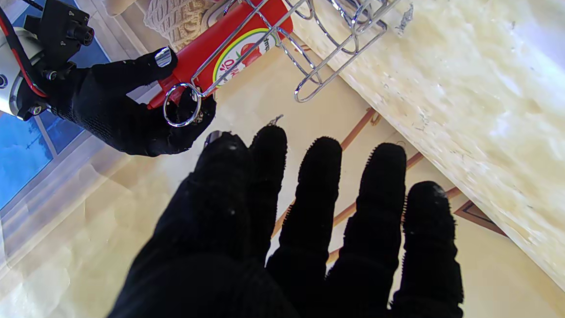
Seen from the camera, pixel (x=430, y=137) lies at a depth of 32 cm.
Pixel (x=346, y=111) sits 47 cm from the camera.
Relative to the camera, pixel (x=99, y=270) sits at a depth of 46 cm.
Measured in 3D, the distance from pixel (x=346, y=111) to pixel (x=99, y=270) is 52 cm.
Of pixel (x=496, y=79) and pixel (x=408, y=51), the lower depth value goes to pixel (x=496, y=79).
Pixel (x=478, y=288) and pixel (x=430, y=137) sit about 21 cm from each other.
